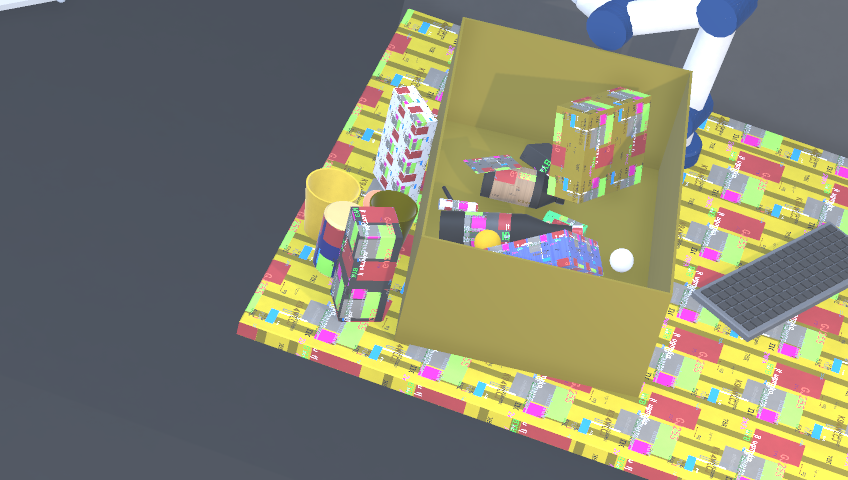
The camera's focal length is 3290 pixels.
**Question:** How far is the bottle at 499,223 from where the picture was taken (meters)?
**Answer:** 5.32 metres.

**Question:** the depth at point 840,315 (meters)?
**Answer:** 5.50 metres.

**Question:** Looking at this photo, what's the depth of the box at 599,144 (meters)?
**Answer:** 5.46 metres.

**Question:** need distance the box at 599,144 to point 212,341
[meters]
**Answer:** 1.25 metres.

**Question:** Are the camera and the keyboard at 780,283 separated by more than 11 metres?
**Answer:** No.

